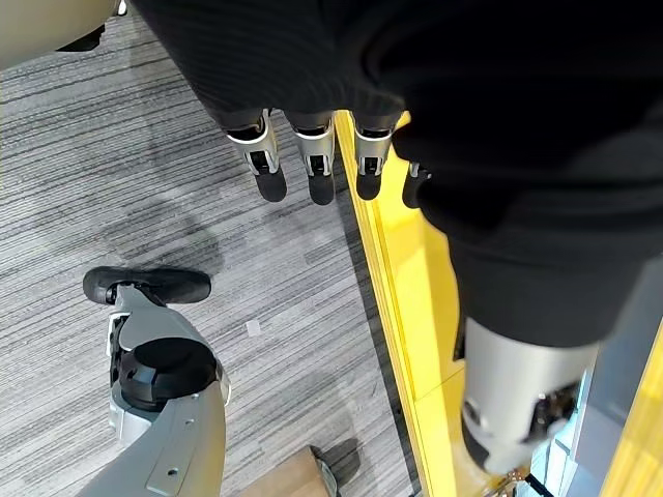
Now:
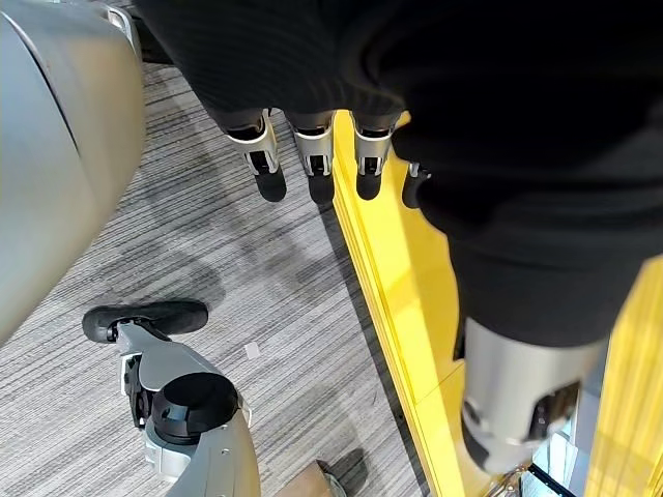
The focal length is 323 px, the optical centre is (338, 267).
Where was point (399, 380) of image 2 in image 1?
[400, 374]
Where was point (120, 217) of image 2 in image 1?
[128, 177]
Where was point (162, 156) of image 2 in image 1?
[174, 116]
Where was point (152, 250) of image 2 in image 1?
[159, 214]
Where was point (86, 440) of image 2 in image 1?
[80, 400]
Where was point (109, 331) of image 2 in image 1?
[108, 293]
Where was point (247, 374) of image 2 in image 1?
[246, 351]
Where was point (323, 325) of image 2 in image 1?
[328, 310]
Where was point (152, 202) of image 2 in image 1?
[161, 164]
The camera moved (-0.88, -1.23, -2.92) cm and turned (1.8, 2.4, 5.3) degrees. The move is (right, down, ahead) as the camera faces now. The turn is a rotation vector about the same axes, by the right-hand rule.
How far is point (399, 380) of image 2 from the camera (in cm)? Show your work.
Same point in image 1: (400, 374)
Lens distortion: small
Without the rotation = (400, 374) rotated by (-1.8, -2.4, -5.3) degrees = (397, 379)
Parallax in x = 397 − 399 = -2 px, too small to triangulate
Depth ≈ 68.0 cm
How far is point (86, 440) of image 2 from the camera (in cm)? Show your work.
Same point in image 1: (80, 400)
Lens distortion: small
Without the rotation = (80, 400) rotated by (-1.8, -2.4, -5.3) degrees = (68, 442)
Parallax in x = 68 − 86 = -18 px
Pixels from centre = 68 − 338 = -270 px
Depth = (focal length × move right − pixels from centre × move ahead) ÷ parallax = (323 × (-0.88) − (-270) × (-2.92)) ÷ (-18) = (-284.24 − 788.4) ÷ (-18) = -1072.64 ÷ (-18) = 59.6 cm
